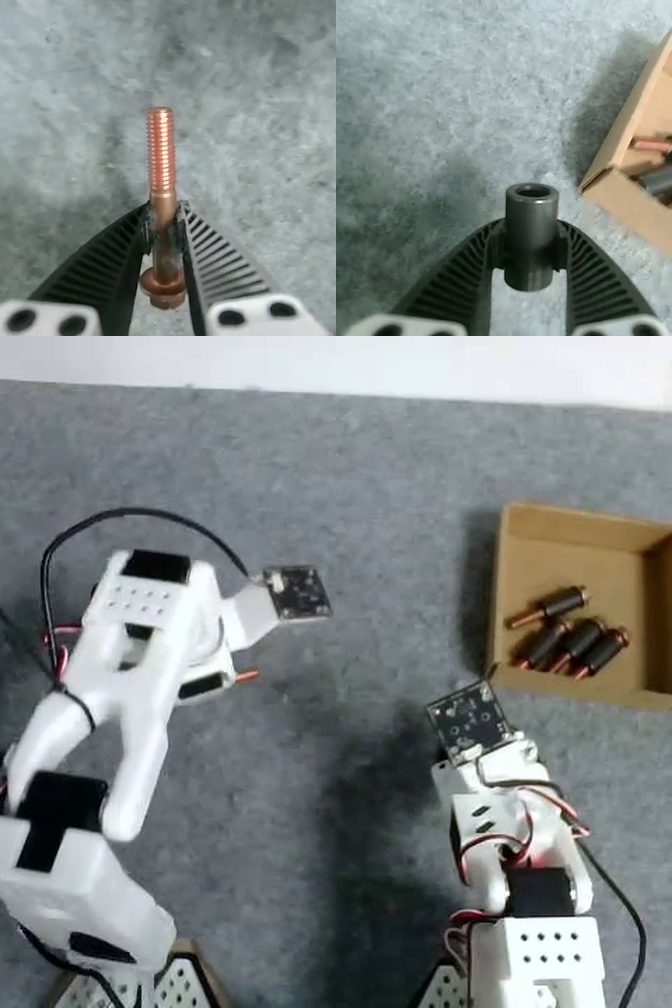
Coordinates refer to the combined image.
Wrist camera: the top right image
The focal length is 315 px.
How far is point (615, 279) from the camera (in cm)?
9.1
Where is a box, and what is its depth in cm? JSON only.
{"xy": [644, 210], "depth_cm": 17.3}
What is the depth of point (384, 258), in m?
0.142
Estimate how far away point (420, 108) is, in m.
0.176
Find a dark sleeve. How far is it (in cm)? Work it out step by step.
Location: (532, 210)
Edge pixels: (532, 182), (532, 291)
Apparent size = 291 − 182 = 109 px
Physical size ≈ 3.9 cm
Depth = focal length × physical size ÷ apparent size = 315 × 3.9 ÷ 109 = 11.3 cm
